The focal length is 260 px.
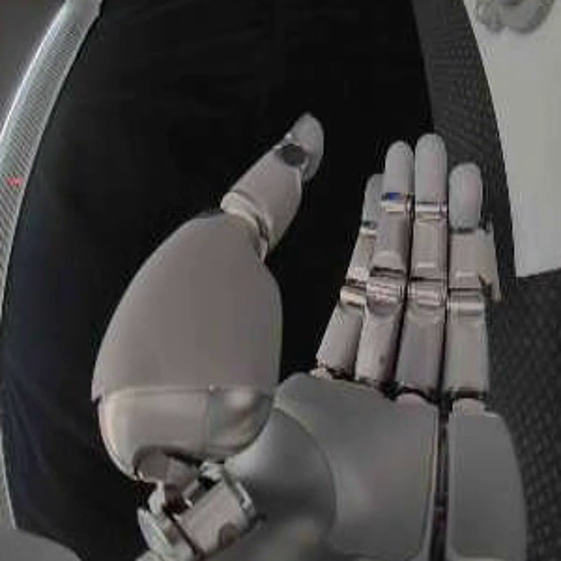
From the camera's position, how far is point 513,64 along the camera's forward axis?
0.325ft

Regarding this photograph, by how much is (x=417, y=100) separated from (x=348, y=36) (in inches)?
12.18

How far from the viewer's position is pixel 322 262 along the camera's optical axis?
0.61 m

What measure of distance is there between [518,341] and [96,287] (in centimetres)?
98.9

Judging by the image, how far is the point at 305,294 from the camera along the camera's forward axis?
62.3 cm

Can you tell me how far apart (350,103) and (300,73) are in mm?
188

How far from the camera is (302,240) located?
640 mm

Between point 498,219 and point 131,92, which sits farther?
point 131,92

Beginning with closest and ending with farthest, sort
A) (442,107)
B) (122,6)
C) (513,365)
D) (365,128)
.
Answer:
(513,365)
(442,107)
(365,128)
(122,6)

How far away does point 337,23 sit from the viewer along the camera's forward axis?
0.68 metres

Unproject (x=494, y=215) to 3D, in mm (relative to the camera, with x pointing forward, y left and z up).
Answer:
(152, -167, 35)

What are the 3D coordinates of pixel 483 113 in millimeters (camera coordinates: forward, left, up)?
(151, -172, 108)

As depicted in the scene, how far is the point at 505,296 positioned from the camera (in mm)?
141

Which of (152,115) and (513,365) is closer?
(513,365)

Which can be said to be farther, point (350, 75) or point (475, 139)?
point (350, 75)

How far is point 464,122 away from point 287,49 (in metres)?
0.75

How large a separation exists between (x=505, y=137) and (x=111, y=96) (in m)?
1.30

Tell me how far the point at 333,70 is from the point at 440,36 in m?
0.56

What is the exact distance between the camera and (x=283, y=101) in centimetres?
69.8

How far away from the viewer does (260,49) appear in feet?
2.40

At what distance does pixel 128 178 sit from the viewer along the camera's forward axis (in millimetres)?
788

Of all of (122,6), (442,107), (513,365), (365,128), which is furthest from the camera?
(122,6)

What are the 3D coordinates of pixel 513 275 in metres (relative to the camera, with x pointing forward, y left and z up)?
(0.132, -0.162, -0.004)
